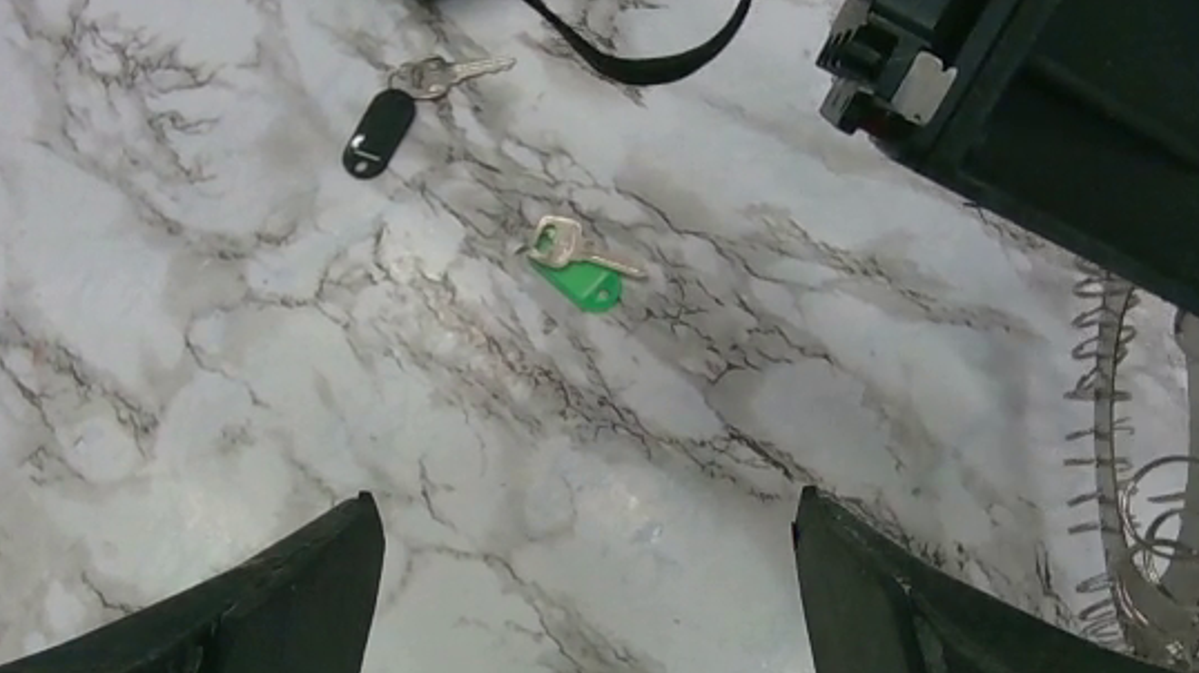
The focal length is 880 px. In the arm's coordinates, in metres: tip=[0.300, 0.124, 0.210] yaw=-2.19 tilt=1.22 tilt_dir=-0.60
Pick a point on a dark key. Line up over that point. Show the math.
Dark key: at (386, 119)
Going straight down, the gripper lands at: (638, 628)
Offset right in the picture ≈ -0.114 m
Offset up in the picture ≈ 0.233 m
Picture right, in the arm's axes = (cos(yaw), sin(yaw)) = (cos(-2.19), sin(-2.19)) = (-0.580, -0.814)
Picture up, in the arm's axes = (-sin(yaw), cos(yaw)) = (0.814, -0.580)
Move = offset right * picture right + offset up * picture up = -0.114 * (-0.580, -0.814) + 0.233 * (0.814, -0.580) = (0.256, -0.042) m
New position = tip + move = (0.300, 0.124) + (0.256, -0.042) = (0.556, 0.082) m
Distance to move = sqrt(0.256^2 + (-0.042)^2) = 0.259 m
Already lined up (within 0.02 m)? 0.259 >= 0.02, so no
